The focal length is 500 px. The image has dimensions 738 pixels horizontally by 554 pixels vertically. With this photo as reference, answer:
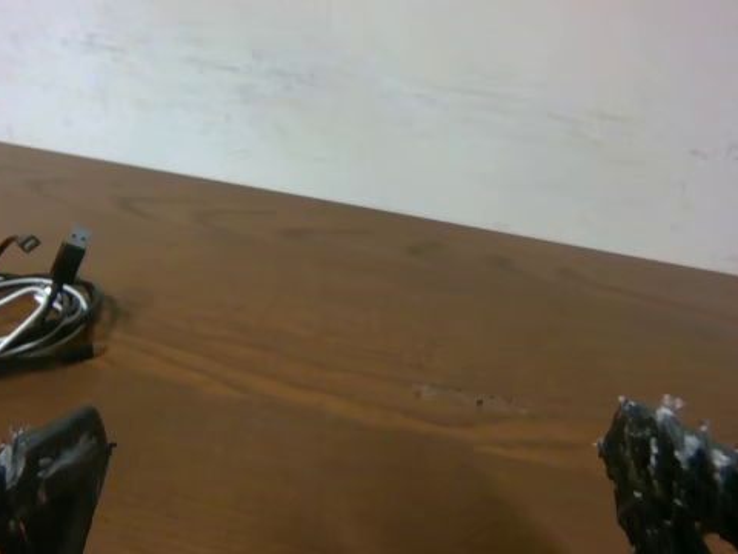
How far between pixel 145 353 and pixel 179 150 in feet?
1.183

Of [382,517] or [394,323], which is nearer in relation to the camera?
[382,517]

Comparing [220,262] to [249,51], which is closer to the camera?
[220,262]

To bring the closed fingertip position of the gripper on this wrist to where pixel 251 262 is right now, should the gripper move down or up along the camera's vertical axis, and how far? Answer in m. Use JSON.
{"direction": "up", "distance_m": 0.048}

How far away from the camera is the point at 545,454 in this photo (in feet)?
1.066

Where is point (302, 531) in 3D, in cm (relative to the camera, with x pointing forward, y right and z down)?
(25.6, -3.5, 13.2)

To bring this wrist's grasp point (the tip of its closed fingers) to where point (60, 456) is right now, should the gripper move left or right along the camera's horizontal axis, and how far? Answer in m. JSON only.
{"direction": "left", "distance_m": 0.045}

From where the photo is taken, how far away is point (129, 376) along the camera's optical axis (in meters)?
0.328

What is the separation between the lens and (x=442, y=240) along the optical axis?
573mm

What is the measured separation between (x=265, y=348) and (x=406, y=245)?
0.234 m

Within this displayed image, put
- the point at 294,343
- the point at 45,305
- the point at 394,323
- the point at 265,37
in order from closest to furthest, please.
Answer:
the point at 45,305
the point at 294,343
the point at 394,323
the point at 265,37

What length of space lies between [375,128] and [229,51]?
0.615ft

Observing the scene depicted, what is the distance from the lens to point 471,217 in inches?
24.44

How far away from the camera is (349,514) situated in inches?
10.57

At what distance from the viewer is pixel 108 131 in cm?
62.4

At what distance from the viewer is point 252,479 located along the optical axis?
10.93 inches

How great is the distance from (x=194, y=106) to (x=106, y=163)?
14.9 cm

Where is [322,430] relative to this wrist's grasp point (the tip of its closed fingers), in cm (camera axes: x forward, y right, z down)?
(21.9, -2.5, 6.2)

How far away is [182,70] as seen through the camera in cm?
57.4

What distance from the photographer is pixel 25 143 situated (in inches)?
25.56

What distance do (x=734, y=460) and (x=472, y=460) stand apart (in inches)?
10.12

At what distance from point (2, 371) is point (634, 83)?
616 millimetres

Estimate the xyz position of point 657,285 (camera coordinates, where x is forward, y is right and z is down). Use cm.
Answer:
(55.2, 31.2, 0.9)

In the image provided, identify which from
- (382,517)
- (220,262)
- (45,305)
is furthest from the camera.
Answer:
(220,262)

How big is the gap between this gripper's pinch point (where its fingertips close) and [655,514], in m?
0.054

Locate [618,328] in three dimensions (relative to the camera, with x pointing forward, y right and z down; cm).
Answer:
(46.7, 22.9, 4.7)

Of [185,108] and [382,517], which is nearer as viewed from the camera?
[382,517]
